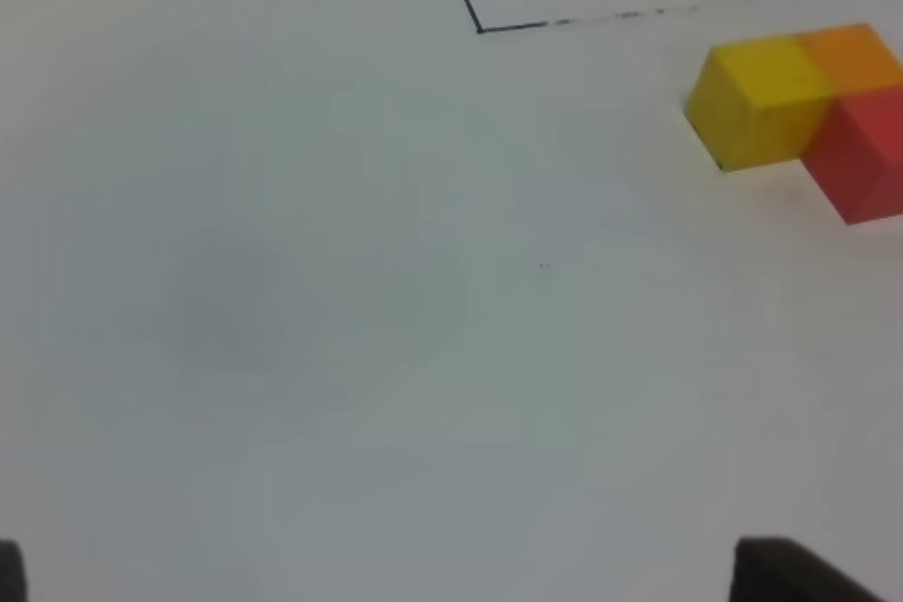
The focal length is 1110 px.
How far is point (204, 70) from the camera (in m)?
0.51
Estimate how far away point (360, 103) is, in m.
0.50
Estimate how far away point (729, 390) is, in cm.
41.8
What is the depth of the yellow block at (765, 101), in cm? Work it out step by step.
Real size ≈ 6.1 cm
Opposite edges: (687, 114), (833, 90)
Size in the image = √((833 - 687)² + (114 - 90)²) = 148 px
Distance = focal length · real size / size in the image = 1110 · 6.1 / 148 = 45.8 cm
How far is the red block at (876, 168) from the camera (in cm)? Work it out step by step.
Real size ≈ 5.1 cm
Opposite edges: (861, 93), (886, 216)
Size in the image = √((886 - 861)² + (216 - 93)²) = 126 px
Distance = focal length · real size / size in the image = 1110 · 5.1 / 126 = 44.9 cm
